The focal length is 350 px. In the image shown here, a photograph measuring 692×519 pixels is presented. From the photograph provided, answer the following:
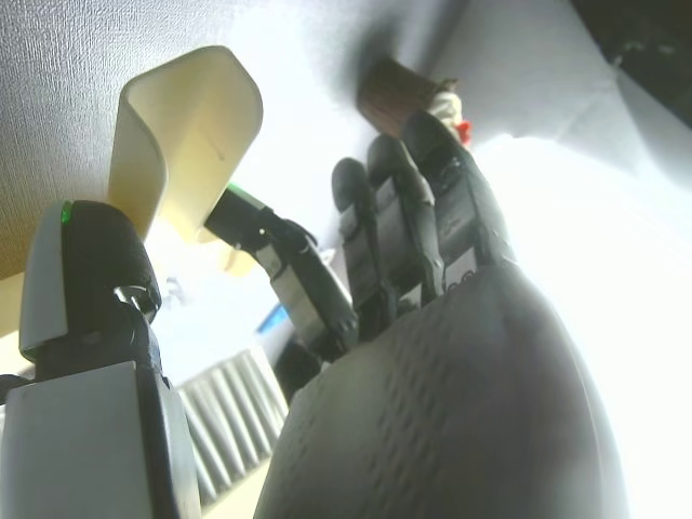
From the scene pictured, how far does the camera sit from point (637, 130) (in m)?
0.238

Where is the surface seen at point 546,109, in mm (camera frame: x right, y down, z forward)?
(133, -118, 258)

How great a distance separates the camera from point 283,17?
152mm

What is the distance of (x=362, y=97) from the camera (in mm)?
241

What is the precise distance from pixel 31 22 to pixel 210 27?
56 millimetres

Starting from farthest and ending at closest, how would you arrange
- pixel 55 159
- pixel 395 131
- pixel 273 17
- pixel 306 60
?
pixel 395 131 → pixel 306 60 → pixel 273 17 → pixel 55 159

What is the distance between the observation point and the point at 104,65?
0.110 meters

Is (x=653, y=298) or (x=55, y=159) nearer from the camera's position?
(x=55, y=159)

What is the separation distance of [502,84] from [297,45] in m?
0.176

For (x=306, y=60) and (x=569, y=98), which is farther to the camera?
(x=569, y=98)

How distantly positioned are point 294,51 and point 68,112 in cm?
10.1

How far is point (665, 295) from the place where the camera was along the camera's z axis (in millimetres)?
272

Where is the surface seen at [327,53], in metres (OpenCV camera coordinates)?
(-0.021, -0.116, 0.189)

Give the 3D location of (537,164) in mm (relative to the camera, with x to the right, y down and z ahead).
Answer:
(135, -82, 277)

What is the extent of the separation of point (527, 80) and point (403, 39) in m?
0.099

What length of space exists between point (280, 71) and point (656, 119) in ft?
0.851

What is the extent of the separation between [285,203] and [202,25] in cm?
14.9

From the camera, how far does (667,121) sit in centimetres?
24.7

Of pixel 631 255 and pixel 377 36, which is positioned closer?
pixel 377 36

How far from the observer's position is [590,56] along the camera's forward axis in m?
0.237

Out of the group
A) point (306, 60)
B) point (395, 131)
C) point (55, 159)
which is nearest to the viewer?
point (55, 159)

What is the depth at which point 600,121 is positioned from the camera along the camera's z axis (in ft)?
0.797

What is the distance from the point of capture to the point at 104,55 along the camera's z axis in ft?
0.354
